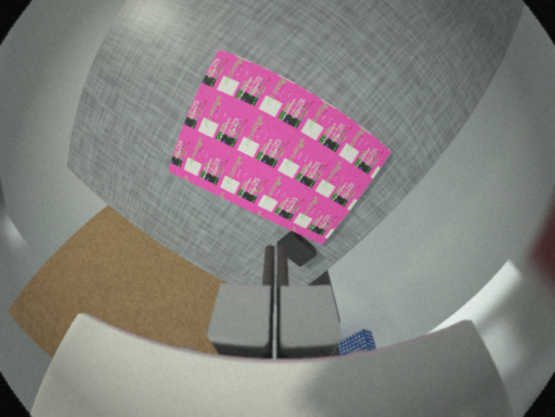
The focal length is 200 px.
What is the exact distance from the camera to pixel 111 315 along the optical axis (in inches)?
12.58

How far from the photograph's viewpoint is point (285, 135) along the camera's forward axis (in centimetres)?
22.1

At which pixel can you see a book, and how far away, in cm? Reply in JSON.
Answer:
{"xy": [274, 148], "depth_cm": 22.9}

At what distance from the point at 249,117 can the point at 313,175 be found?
104 mm

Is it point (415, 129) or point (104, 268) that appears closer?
point (415, 129)

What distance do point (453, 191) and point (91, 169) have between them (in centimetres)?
209.9

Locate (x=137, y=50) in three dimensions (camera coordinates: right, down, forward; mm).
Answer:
(-192, -216, 163)

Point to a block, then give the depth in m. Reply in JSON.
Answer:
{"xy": [297, 248], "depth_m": 0.288}

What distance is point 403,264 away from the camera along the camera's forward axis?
1610mm

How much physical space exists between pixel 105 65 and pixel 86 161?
0.558ft

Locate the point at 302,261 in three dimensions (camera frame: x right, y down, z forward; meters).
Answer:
(0.039, 0.081, 0.301)

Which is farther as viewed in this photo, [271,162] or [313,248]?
[313,248]

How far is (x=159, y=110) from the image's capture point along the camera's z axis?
0.210 m

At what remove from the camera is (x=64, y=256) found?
0.303 meters

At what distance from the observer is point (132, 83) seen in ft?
0.611

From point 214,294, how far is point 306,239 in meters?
0.457

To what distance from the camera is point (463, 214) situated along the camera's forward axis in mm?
1350

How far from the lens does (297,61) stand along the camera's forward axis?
0.187 m

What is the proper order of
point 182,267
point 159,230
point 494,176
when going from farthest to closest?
point 494,176
point 182,267
point 159,230
